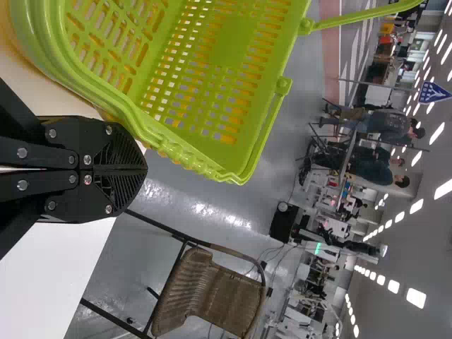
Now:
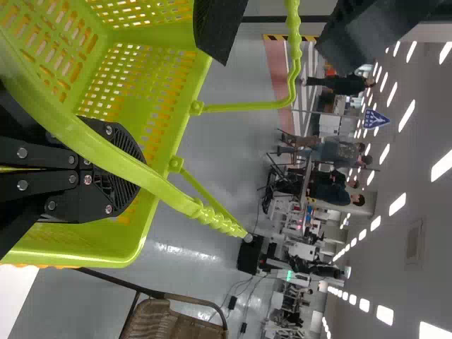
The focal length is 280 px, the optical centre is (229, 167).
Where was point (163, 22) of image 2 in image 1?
out of view
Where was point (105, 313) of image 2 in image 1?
[151, 258]
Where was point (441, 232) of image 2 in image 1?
out of view
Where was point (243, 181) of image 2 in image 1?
[283, 149]
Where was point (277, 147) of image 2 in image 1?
[320, 119]
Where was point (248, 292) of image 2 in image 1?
[277, 260]
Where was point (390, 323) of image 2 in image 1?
[421, 307]
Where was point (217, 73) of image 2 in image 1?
hidden
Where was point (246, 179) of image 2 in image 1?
[285, 148]
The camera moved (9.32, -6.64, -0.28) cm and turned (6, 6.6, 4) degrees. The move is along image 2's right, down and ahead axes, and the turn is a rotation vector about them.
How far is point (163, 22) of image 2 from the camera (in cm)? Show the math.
Same point in image 1: out of view, so can't triangulate
Depth by eye ≈ 41.0 cm
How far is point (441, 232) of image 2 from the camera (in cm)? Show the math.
Same point in image 1: out of view, so can't triangulate
Depth by eye ≈ 386.4 cm
